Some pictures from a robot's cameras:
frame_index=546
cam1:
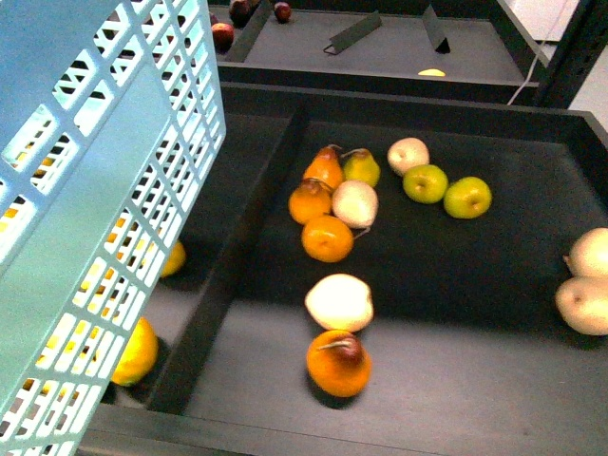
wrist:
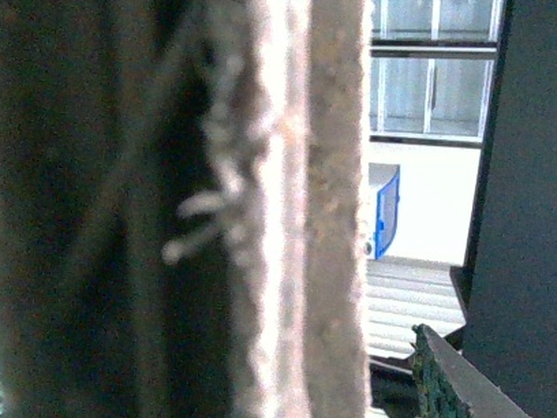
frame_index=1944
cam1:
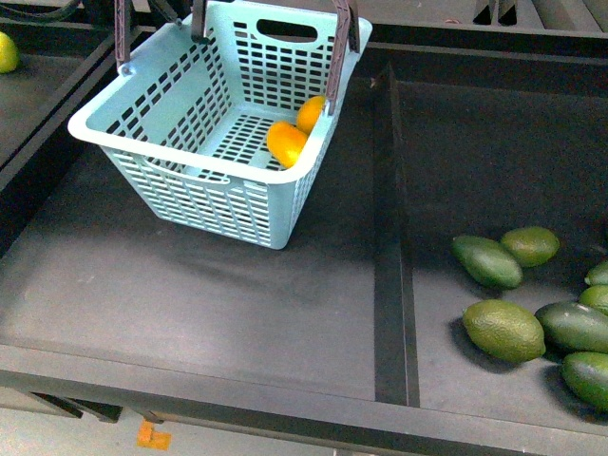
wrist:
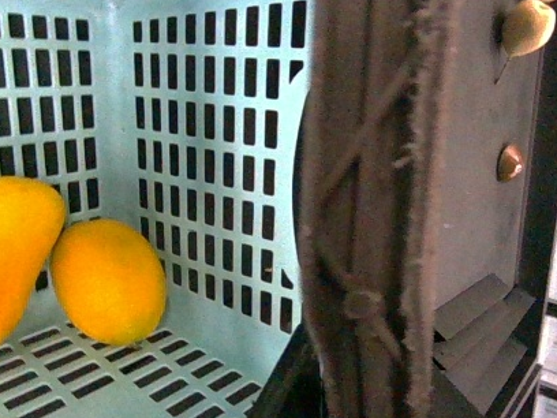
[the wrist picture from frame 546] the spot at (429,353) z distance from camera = 9cm
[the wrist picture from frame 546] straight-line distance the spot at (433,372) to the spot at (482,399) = 1cm
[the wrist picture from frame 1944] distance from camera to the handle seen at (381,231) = 7cm
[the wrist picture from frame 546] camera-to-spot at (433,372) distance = 9cm
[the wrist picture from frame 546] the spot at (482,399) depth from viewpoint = 8cm
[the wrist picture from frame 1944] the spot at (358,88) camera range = 7cm
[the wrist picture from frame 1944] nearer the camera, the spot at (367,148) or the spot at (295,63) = The spot at (367,148)
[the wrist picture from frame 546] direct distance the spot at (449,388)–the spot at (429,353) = 1cm
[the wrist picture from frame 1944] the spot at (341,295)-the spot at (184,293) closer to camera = The spot at (341,295)
